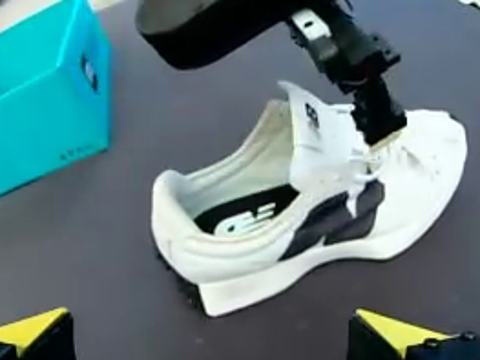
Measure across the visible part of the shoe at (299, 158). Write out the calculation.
True size ≈ 13.1 cm
Opposite edges: (281, 102), (334, 260)
Size in the image = sqrt((334 - 281)^2 + (260 - 102)^2) = 167 px
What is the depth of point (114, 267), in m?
0.374
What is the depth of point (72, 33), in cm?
50.7
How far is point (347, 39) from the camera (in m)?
0.162
